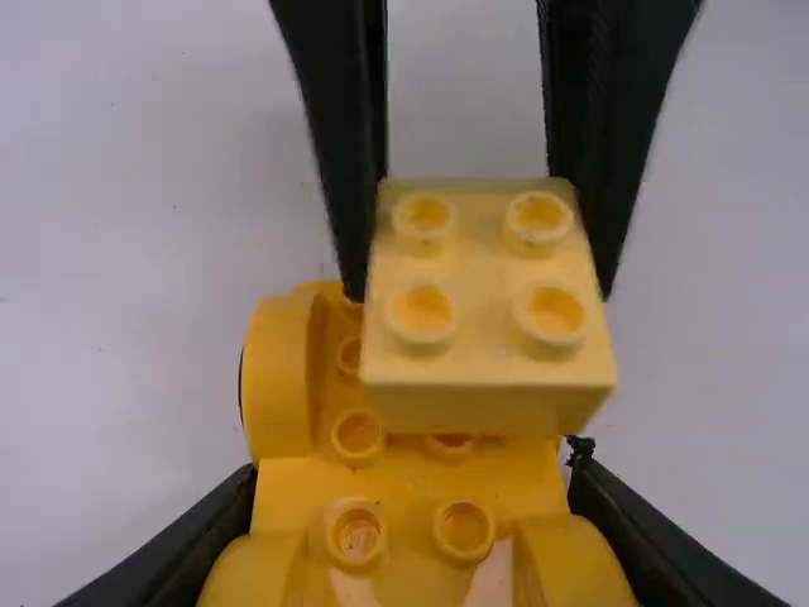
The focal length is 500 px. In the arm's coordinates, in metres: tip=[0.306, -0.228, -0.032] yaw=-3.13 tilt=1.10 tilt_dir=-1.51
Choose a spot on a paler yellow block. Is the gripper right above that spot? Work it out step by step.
Paler yellow block: at (487, 338)
Going straight down, the gripper lands at: (417, 487)
Offset right in the picture ≈ 0.012 m
Offset up in the picture ≈ 0.006 m
Picture right, in the arm's axes = (cos(yaw), sin(yaw)) = (cos(-3.13), sin(-3.13)) = (-1.000, -0.012)
Picture up, in the arm's axes = (-sin(yaw), cos(yaw)) = (0.012, -1.000)
Move = offset right * picture right + offset up * picture up = 0.012 * (-1.000, -0.012) + 0.006 * (0.012, -1.000) = (-0.012, -0.006) m
New position = tip + move = (0.306, -0.228) + (-0.012, -0.006) = (0.294, -0.234) m
Distance to move = sqrt((-0.012)^2 + (-0.006)^2) = 0.013 m
Lined up (within 0.02 m)? 0.013 < 0.02, so yes
